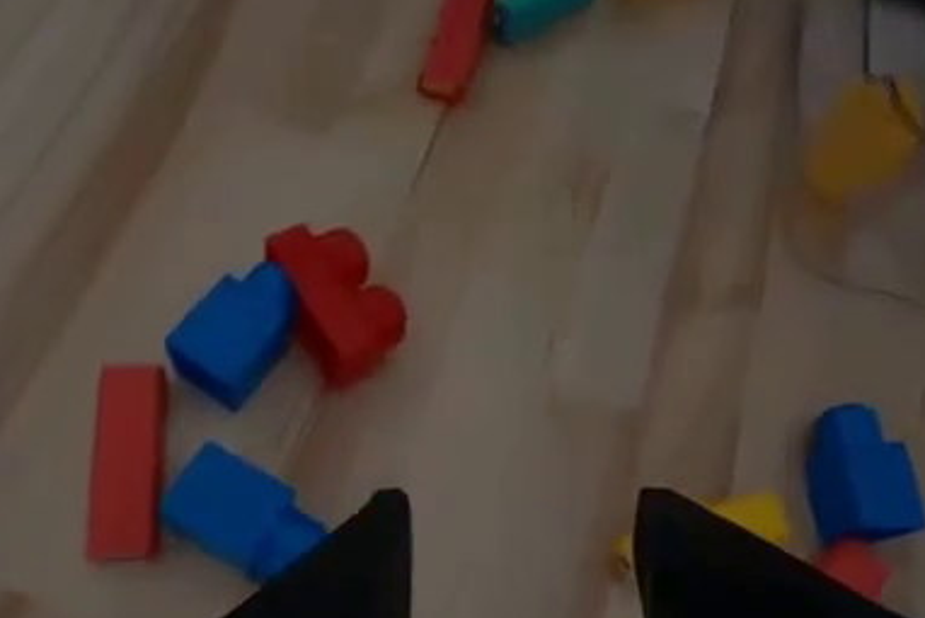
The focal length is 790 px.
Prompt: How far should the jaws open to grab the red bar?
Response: 26mm.

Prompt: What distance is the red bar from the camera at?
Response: 297mm.

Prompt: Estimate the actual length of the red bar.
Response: 77mm.

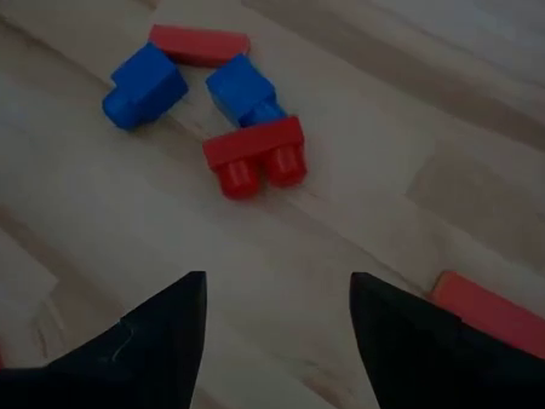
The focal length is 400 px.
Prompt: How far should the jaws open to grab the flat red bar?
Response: 27mm.

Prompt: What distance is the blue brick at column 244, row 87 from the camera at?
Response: 260mm.

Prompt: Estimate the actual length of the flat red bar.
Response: 74mm.

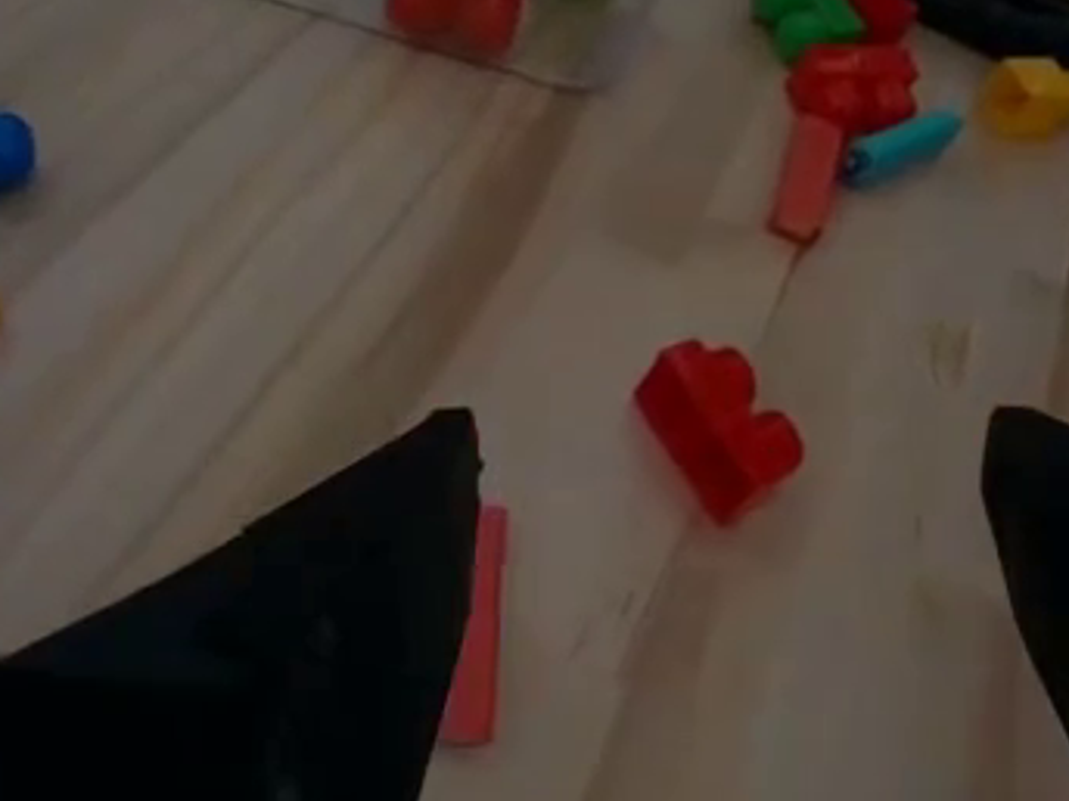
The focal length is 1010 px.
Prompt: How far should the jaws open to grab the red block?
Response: 41mm.

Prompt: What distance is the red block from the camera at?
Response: 371mm.

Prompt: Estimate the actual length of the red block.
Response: 66mm.

